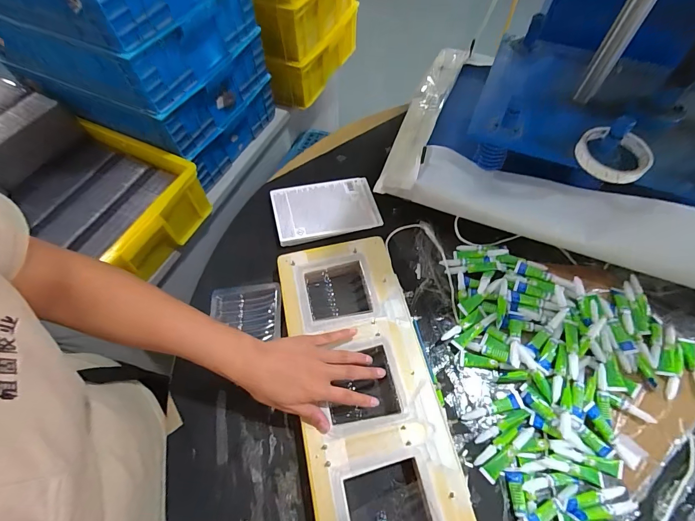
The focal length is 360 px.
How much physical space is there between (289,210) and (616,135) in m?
0.49

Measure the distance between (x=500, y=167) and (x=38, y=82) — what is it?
101.1 cm

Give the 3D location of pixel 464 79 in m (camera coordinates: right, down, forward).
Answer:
(0.226, -0.349, 0.688)

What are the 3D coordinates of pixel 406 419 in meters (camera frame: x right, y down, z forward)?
(0.072, 0.192, 0.430)

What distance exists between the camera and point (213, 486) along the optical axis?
1.405ft

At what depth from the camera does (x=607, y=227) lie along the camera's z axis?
506 millimetres

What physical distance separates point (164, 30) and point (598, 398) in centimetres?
88.0

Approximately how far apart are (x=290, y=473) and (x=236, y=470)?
67mm

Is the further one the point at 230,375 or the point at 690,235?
the point at 690,235

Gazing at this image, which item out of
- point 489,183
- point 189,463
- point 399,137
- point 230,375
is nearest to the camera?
point 230,375

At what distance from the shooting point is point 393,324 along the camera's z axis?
0.49 m

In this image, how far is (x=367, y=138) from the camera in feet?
2.41

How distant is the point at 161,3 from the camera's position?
23.79 inches

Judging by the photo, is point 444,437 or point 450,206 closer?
point 444,437

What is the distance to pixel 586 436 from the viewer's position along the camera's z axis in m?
0.44

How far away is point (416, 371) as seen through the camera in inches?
18.03

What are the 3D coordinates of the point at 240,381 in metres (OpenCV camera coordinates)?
(-0.120, 0.136, 0.400)

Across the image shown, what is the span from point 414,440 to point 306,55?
95.1cm

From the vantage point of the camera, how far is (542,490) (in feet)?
1.37

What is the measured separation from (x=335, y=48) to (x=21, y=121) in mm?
767

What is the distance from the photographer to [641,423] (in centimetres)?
45.3

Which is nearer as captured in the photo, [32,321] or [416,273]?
[32,321]

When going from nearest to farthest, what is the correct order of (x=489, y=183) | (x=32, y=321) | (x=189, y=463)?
(x=32, y=321), (x=189, y=463), (x=489, y=183)
